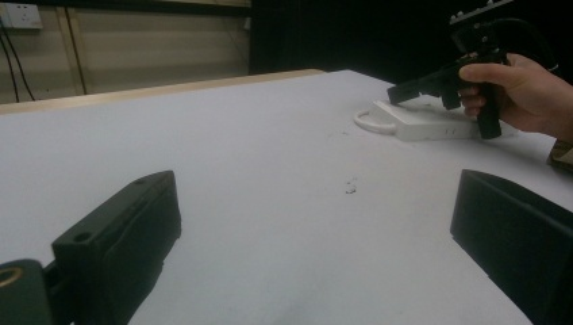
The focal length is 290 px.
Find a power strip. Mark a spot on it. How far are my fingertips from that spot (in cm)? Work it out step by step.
Where the fingertips would meet: pixel (311, 182), depth ≈ 11.4 cm
Power strip: pixel (416, 121), depth ≈ 38.3 cm
Ahead = object depth - fingertip depth = 38.3 - 11.4 = 26.9 cm
Right of the fingertips ≈ 16.1 cm
Down from the fingertips ≈ -6.2 cm
Distance = √(ahead² + right² + down²) = √(26.9² + 16.1² + (-6.2)²) = 32.0 cm
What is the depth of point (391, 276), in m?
0.19
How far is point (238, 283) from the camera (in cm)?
17.1
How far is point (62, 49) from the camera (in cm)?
115.4
